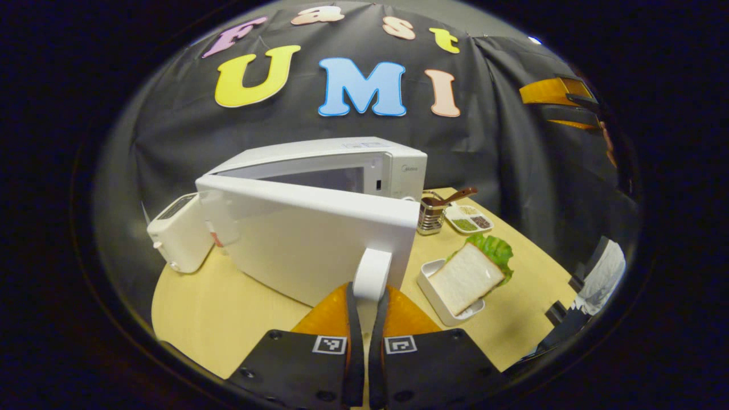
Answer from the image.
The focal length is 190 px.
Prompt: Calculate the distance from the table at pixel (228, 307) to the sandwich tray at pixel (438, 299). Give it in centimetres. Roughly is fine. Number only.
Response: 43

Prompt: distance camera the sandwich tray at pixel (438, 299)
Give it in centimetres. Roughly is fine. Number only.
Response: 27

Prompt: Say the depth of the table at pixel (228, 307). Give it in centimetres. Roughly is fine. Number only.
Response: 25

